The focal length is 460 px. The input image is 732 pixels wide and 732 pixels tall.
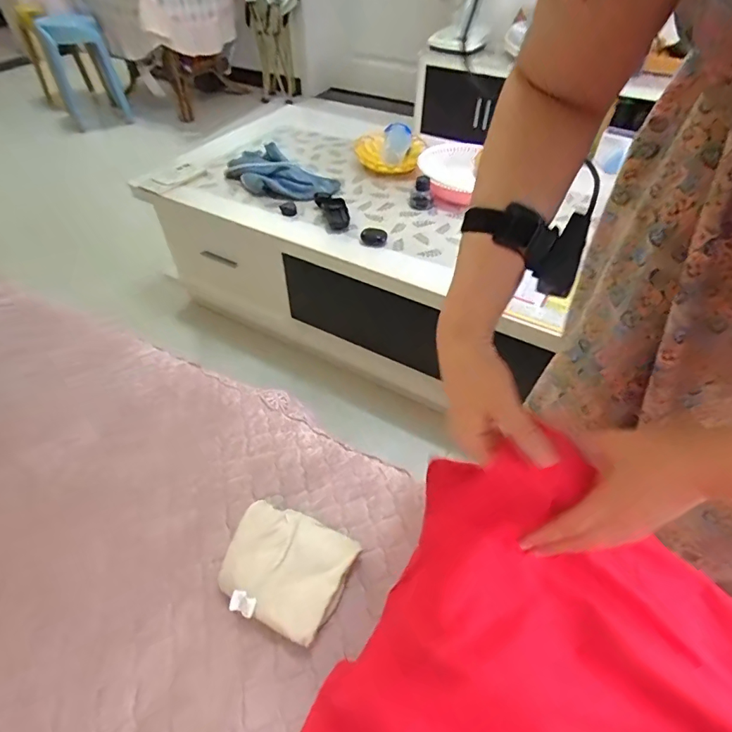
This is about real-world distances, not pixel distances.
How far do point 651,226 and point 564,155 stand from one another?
0.148m

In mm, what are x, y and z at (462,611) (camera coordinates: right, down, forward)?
(89, 226, 421)

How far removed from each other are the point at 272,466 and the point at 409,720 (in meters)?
0.345

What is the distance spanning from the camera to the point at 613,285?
51.7 centimetres

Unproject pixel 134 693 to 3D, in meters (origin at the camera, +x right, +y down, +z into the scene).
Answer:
(-0.238, 0.338, 0.470)

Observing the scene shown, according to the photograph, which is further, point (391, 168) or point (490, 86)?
point (490, 86)

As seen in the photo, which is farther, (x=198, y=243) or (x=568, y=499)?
(x=198, y=243)

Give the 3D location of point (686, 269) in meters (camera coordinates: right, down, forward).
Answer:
(0.304, -0.091, 0.432)

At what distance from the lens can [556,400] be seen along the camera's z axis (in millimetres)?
643

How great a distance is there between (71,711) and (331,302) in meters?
0.863

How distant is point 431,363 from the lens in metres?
1.111

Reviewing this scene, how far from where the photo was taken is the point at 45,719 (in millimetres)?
453

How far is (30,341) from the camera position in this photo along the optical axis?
85.5cm

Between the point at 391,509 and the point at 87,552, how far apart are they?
0.383m

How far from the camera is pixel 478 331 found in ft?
1.302

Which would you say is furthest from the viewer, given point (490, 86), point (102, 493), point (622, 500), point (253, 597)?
point (490, 86)

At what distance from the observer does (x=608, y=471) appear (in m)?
0.372

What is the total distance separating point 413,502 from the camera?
62.0 centimetres

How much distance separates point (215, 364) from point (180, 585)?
101.8cm

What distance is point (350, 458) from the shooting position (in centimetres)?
67.8

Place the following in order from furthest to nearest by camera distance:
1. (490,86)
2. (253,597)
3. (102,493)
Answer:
(490,86)
(102,493)
(253,597)

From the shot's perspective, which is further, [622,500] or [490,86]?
[490,86]

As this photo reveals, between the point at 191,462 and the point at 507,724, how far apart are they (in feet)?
1.593
